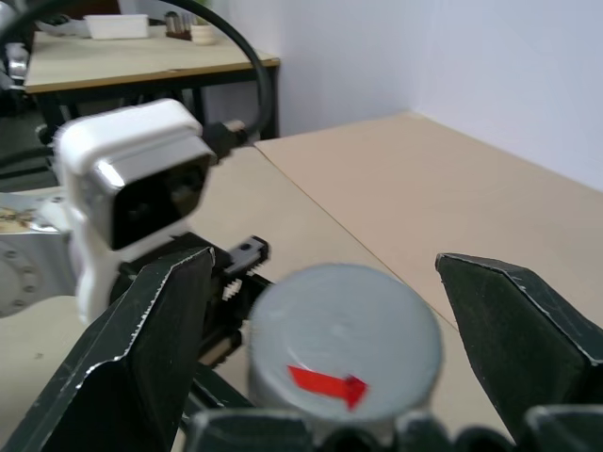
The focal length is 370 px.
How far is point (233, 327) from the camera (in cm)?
18.9
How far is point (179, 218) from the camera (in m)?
0.155
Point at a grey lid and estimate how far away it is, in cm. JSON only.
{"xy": [335, 320], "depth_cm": 9.3}
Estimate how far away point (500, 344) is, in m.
0.074
